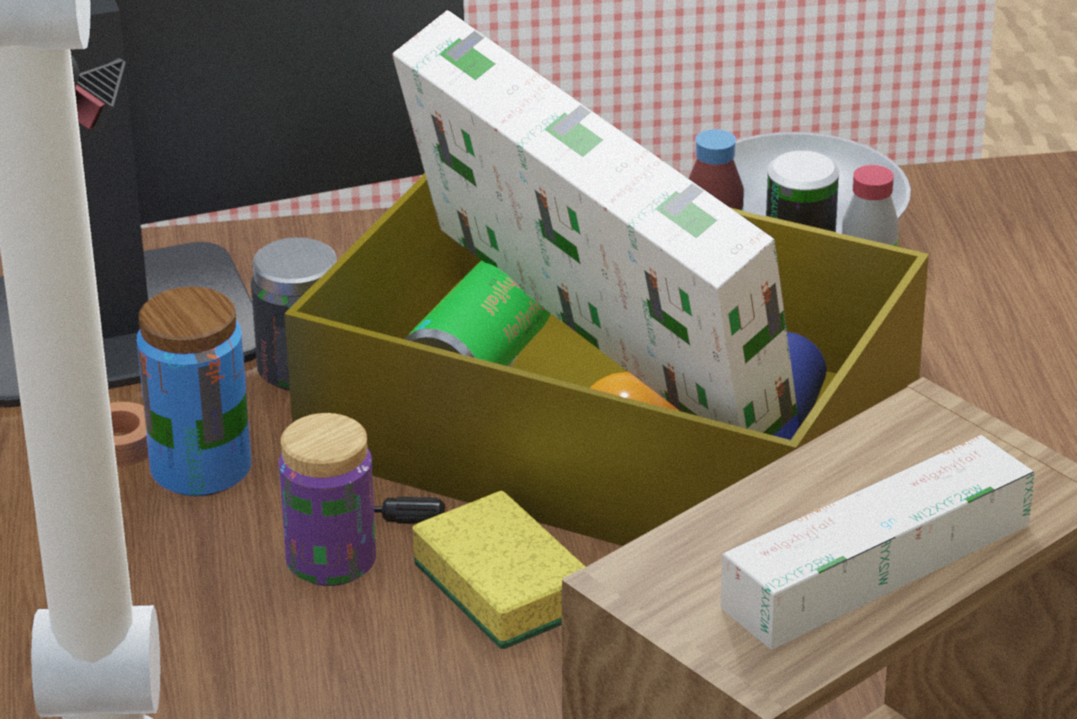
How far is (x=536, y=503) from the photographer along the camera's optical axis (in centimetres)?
203.2

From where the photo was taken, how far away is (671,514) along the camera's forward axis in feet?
6.508

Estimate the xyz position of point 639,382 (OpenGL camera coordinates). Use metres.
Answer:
(0.071, -0.016, -2.049)

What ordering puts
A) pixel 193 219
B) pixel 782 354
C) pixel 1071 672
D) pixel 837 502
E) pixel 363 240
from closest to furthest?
pixel 837 502 → pixel 1071 672 → pixel 782 354 → pixel 363 240 → pixel 193 219

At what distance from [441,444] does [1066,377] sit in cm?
48.2

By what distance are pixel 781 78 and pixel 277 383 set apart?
2.459 feet

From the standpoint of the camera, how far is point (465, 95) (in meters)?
1.963

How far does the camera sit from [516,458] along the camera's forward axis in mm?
2019

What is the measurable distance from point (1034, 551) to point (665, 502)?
1.410 ft

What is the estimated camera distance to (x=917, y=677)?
182.2cm

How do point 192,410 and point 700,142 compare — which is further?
point 700,142

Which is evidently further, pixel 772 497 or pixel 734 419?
pixel 734 419

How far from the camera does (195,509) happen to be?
2.057 meters

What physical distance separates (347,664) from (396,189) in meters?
0.891

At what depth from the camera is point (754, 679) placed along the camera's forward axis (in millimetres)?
1505

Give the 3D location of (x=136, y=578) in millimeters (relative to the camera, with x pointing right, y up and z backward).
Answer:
(-272, -148, -1993)

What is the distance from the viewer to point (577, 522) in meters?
2.025
